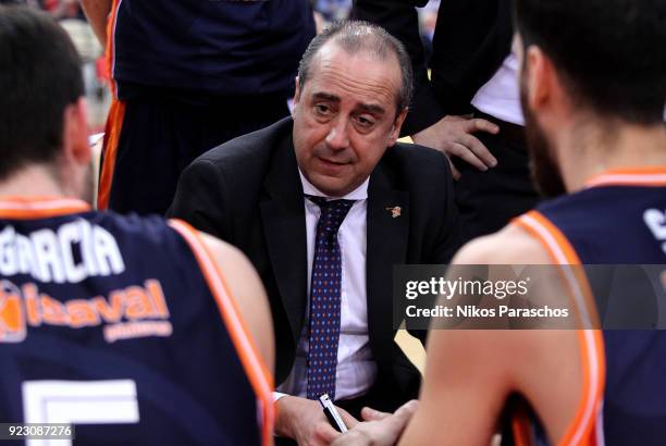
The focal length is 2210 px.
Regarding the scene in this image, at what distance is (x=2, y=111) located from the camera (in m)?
3.19

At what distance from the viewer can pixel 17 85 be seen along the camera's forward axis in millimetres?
3195

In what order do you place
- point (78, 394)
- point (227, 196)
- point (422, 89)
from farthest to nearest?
point (422, 89), point (227, 196), point (78, 394)

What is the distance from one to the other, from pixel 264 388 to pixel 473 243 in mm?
404

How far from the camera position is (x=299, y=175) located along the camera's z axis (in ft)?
18.2

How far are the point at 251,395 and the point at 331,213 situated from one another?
7.77 feet

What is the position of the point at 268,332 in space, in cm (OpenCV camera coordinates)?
(-10, 16, 331)

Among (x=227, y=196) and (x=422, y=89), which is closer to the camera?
(x=227, y=196)

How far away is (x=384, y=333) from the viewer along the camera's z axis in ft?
17.7

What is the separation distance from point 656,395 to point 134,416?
713 mm

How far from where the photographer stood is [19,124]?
3195 millimetres

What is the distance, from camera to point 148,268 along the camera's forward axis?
3.15 metres

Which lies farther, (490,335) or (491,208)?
(491,208)

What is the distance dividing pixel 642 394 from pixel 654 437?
0.06m

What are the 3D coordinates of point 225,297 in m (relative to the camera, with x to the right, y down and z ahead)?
(-0.15, 0.11, 3.13)

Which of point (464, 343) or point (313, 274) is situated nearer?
point (464, 343)

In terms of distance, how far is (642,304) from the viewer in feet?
10.5

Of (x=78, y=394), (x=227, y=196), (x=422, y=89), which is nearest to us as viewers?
(x=78, y=394)

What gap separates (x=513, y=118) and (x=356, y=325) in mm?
938

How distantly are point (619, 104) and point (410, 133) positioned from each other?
306 centimetres

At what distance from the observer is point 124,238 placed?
320 centimetres

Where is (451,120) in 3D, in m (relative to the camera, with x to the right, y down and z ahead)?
(0.34, -0.29, 6.28)

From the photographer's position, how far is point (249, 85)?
21.8 feet
